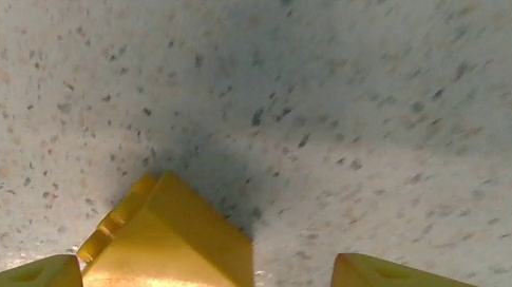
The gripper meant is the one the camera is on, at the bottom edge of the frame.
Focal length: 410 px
For the square yellow brick at pixel (169, 270), what's the left/right correction for the gripper?
0.9cm to the left.
how far in front of the tool tip is the square yellow brick at pixel (169, 270), along the approach
1.1cm.
